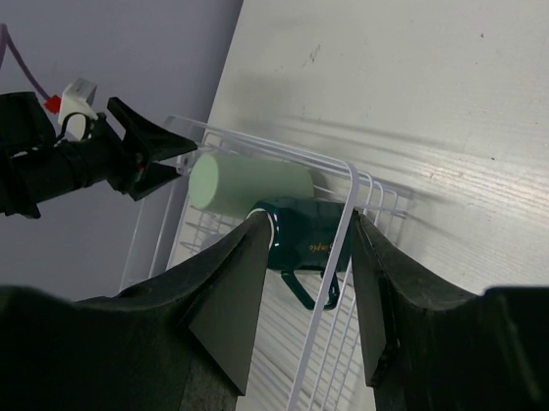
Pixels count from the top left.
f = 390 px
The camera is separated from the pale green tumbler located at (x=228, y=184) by 40 centimeters.
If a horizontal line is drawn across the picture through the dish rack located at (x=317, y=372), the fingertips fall above it.
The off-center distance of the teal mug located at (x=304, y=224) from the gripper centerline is 1 centimeter left.
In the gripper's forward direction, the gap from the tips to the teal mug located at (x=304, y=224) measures 11 centimeters.
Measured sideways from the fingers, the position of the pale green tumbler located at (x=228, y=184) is 9 centimeters left.
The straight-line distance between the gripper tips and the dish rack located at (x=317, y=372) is 37 centimeters.
